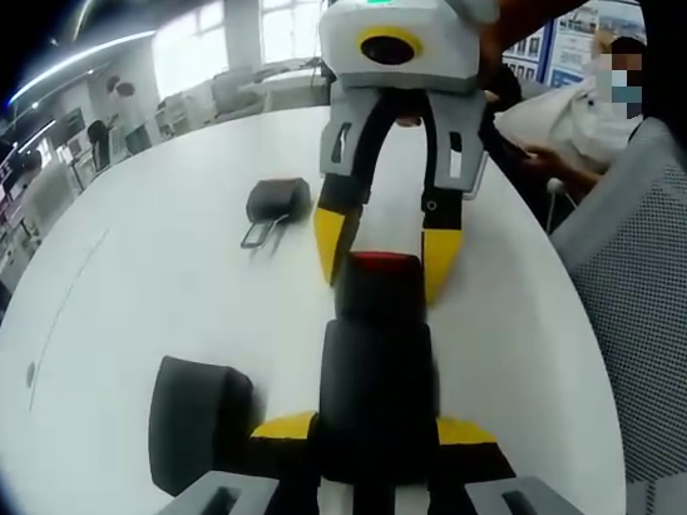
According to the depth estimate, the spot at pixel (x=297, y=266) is 19.3 cm from the camera.
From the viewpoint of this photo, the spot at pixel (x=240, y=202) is 26.6 cm away.
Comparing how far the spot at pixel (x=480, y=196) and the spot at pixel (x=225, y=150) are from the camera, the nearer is the spot at pixel (x=480, y=196).
